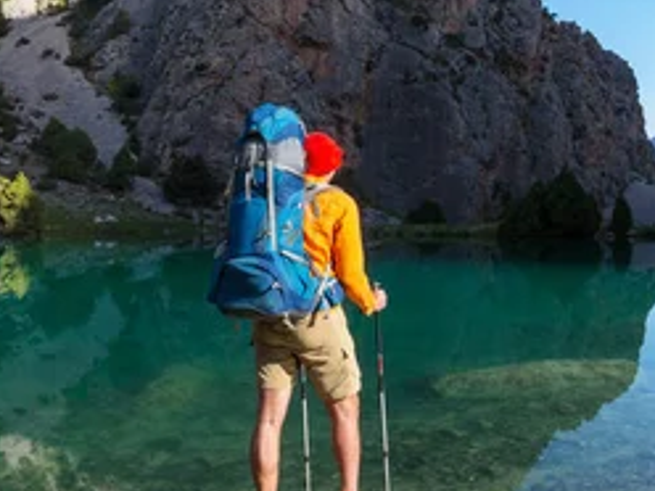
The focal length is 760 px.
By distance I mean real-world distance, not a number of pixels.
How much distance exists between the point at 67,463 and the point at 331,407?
593cm

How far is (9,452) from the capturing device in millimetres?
11061

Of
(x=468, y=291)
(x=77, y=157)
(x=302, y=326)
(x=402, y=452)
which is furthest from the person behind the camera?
(x=77, y=157)

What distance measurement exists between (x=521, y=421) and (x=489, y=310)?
13.4 meters

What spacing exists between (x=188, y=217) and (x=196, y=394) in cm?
6555

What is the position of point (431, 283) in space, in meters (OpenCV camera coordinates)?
(4.65, 1.65, 32.95)

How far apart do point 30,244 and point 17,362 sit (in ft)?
137

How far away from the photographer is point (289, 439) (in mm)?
10784

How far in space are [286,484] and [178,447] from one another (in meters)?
2.25

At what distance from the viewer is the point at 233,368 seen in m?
15.9

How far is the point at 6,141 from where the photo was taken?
8360cm

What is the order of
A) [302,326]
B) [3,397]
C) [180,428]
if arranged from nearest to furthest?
[302,326], [180,428], [3,397]

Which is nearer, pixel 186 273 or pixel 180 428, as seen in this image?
pixel 180 428

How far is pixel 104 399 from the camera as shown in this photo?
1390 cm

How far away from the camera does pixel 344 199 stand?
5.55 meters

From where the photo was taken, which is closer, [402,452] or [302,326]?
[302,326]

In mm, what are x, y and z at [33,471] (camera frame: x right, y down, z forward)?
(-3321, 2648, 10211)

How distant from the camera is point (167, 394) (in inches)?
549

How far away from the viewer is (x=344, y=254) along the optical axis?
544cm

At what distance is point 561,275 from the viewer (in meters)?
35.9

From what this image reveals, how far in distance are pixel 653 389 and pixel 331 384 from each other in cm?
867

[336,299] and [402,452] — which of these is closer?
[336,299]

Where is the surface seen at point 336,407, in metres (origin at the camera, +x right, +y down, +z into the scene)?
(0.11, 1.15, 5.64)
